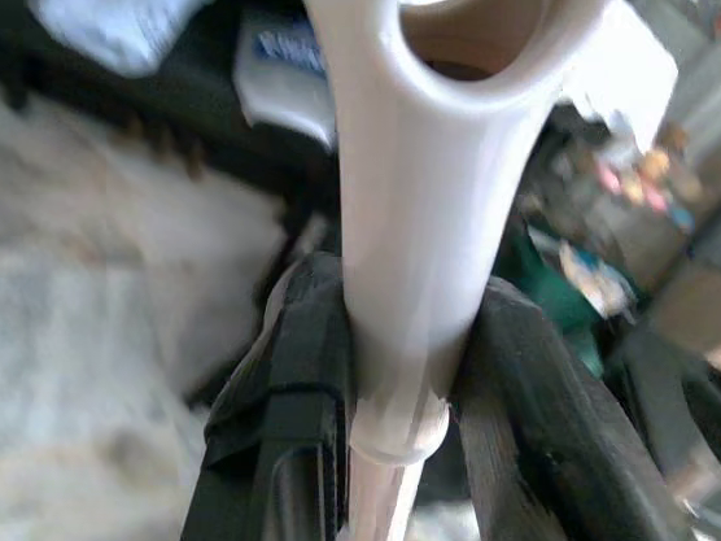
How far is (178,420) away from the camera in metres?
0.873

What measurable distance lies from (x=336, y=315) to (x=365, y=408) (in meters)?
0.024

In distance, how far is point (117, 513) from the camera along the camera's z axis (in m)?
0.787

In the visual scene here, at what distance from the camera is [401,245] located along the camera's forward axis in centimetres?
6.7

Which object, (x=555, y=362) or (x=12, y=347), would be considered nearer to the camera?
(x=555, y=362)

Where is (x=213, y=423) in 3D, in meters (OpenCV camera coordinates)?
(-0.019, 0.020, 0.069)

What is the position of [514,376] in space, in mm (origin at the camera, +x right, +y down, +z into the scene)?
(19, 13, 65)

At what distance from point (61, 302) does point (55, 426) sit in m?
0.210

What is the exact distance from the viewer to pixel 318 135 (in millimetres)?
732

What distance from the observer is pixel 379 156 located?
61 mm

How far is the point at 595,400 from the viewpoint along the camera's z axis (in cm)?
6.2

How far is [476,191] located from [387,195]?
0.011 metres

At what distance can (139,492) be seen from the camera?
80.7 cm

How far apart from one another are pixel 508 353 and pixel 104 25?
2.402 ft

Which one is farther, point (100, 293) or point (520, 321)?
point (100, 293)

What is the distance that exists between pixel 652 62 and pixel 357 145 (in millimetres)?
833

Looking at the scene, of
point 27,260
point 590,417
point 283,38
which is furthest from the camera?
point 27,260

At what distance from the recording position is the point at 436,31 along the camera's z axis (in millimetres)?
63

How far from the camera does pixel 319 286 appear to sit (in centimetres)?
8.4

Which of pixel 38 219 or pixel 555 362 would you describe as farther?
pixel 38 219

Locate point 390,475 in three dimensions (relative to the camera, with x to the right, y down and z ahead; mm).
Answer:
(7, 44, 115)

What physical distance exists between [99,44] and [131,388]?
526 mm

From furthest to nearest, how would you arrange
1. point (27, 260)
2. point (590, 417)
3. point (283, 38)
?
point (27, 260), point (283, 38), point (590, 417)
